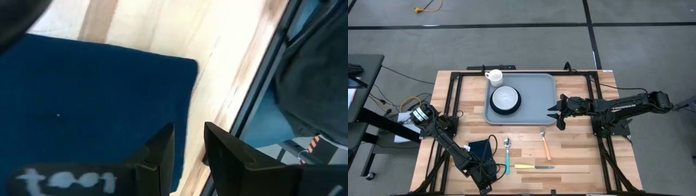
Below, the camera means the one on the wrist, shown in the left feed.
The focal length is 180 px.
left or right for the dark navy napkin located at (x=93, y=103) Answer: left
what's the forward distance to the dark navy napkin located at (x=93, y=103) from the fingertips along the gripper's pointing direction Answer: 1.4 cm
